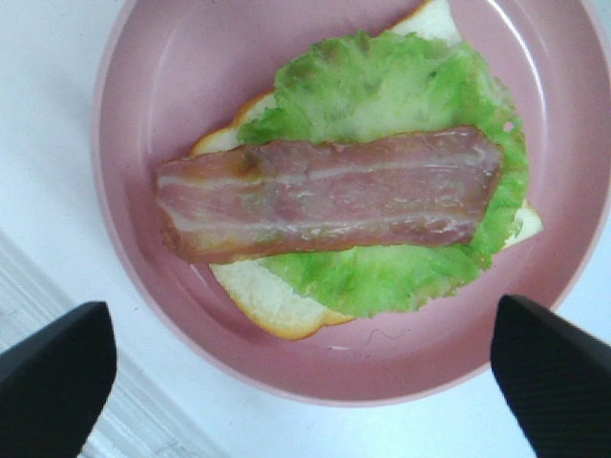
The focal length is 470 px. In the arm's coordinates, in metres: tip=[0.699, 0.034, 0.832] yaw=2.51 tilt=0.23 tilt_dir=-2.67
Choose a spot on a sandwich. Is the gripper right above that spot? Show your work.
Sandwich: pixel (361, 190)
Going straight down, the gripper lands at: (281, 260)
Error right in the picture ≈ 0.028 m
Error up in the picture ≈ 0.029 m
Picture right, in the arm's axes = (cos(yaw), sin(yaw)) = (cos(2.51), sin(2.51)) = (-0.807, 0.590)
Picture up, in the arm's axes = (-sin(yaw), cos(yaw)) = (-0.590, -0.807)
Move = error right · picture right + error up · picture up = 0.028 · (-0.807, 0.590) + 0.029 · (-0.590, -0.807) = (-0.040, -0.007) m
Goal = tip + move = (0.699, 0.034) + (-0.040, -0.007) = (0.659, 0.027) m
Length of the move = √((-0.040)² + (-0.007)²) = 0.041 m
Lined up (within 0.02 m)? 0.041 ≥ 0.02, so no
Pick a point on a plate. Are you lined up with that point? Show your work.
Plate: pixel (185, 61)
Going straight down, the gripper lands at: (281, 260)
Error right in the picture ≈ -0.039 m
Error up in the picture ≈ 0.078 m
Picture right, in the arm's axes = (cos(yaw), sin(yaw)) = (cos(2.51), sin(2.51)) = (-0.807, 0.590)
Picture up, in the arm's axes = (-sin(yaw), cos(yaw)) = (-0.590, -0.807)
Move = error right · picture right + error up · picture up = -0.039 · (-0.807, 0.590) + 0.078 · (-0.590, -0.807) = (-0.015, -0.086) m
Goal = tip + move = (0.699, 0.034) + (-0.015, -0.086) = (0.684, -0.052) m
Length of the move = √((-0.015)² + (-0.086)²) = 0.087 m
Lined up (within 0.02 m)? 0.087 ≥ 0.02, so no
